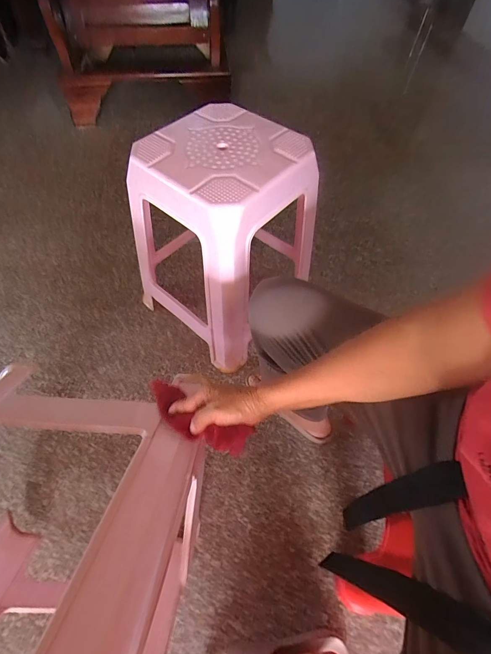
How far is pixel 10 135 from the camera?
1.379 m

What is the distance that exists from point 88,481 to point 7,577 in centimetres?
19.3

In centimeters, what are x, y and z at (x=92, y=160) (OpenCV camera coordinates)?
(-63.5, -69.4, 128.1)

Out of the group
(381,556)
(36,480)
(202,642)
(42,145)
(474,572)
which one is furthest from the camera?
(42,145)

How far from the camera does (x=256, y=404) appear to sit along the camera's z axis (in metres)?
0.409

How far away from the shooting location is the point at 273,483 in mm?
737

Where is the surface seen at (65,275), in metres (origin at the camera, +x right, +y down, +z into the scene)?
(-0.568, -0.164, 0.992)

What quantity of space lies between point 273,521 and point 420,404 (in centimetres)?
48.0

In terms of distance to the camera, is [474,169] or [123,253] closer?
[123,253]

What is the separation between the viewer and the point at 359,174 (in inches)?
50.34

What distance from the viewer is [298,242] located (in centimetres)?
75.9

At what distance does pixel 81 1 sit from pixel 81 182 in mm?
674

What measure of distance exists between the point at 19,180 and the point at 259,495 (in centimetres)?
140.8

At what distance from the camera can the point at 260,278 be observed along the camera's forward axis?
1.045m

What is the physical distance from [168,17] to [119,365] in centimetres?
138.0

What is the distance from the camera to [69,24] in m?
1.208

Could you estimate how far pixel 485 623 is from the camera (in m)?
0.282

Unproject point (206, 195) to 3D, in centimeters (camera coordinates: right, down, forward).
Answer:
(-6.3, -21.5, 51.3)

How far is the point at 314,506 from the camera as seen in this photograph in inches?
28.33

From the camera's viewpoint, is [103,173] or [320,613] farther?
[103,173]

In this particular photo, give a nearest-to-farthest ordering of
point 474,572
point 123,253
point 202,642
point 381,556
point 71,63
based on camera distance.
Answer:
1. point 474,572
2. point 381,556
3. point 202,642
4. point 123,253
5. point 71,63

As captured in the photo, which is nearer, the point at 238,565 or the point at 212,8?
the point at 238,565

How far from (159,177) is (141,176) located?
5.0 centimetres
